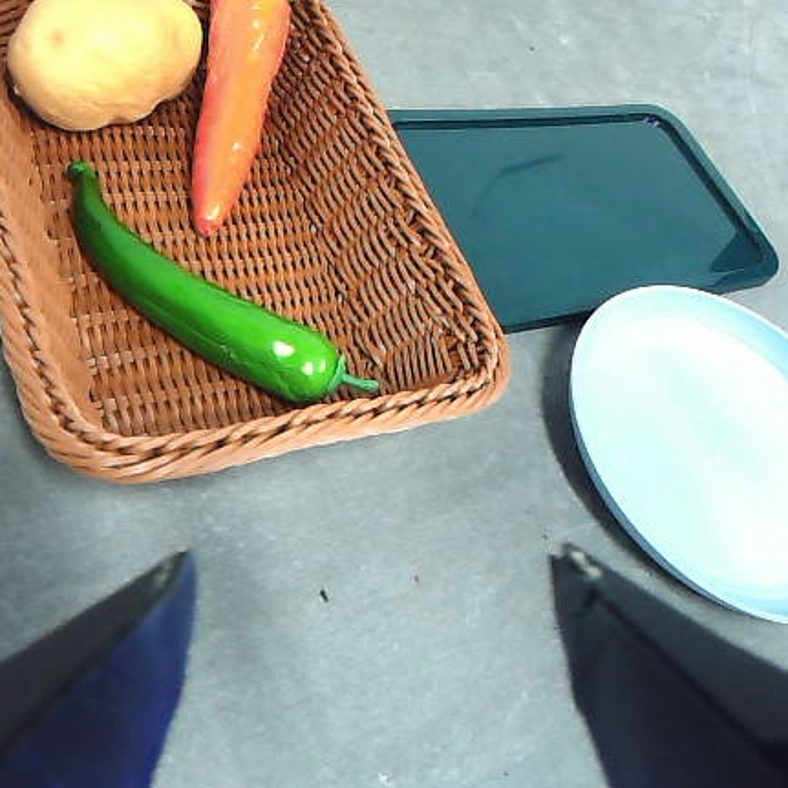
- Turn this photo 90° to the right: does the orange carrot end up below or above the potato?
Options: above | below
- below
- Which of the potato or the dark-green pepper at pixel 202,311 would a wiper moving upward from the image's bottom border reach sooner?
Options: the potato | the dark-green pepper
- the dark-green pepper
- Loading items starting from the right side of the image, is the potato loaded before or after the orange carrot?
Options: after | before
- after
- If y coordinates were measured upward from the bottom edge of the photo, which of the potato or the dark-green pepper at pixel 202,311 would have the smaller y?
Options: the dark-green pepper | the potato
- the dark-green pepper
